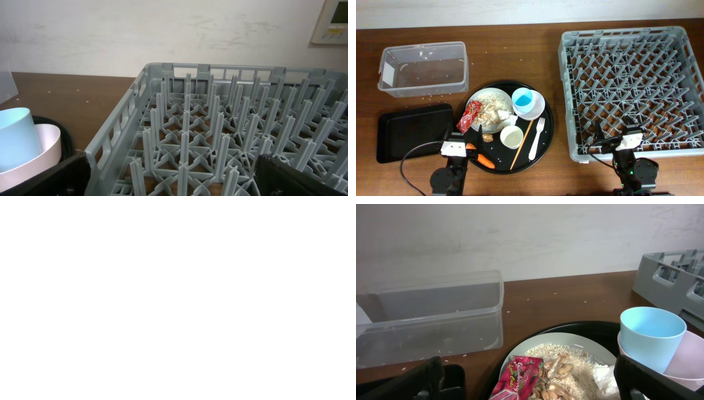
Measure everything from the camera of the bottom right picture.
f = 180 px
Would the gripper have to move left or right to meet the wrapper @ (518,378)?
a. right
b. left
b
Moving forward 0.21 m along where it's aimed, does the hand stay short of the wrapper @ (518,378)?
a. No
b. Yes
a
